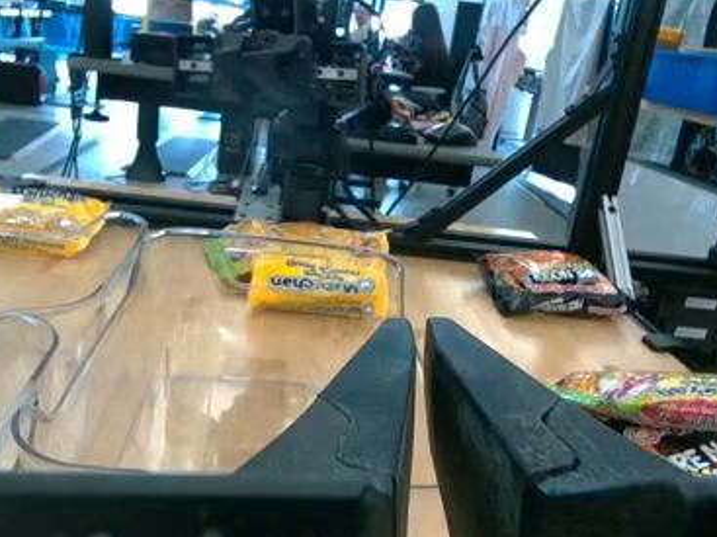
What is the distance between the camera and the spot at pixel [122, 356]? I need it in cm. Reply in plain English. The spot at pixel [122, 356] lies at roughly 45 cm from the camera.
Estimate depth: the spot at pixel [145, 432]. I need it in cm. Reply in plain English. From where the picture was taken, the spot at pixel [145, 432] is about 38 cm away.
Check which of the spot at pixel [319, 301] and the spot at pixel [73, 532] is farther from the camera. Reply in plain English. Of the spot at pixel [319, 301] and the spot at pixel [73, 532], the camera is farther from the spot at pixel [319, 301].
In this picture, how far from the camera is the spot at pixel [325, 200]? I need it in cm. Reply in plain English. From where the picture was taken, the spot at pixel [325, 200] is about 77 cm away.
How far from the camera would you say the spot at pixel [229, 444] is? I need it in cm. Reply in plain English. From the lens, the spot at pixel [229, 444] is about 38 cm away.
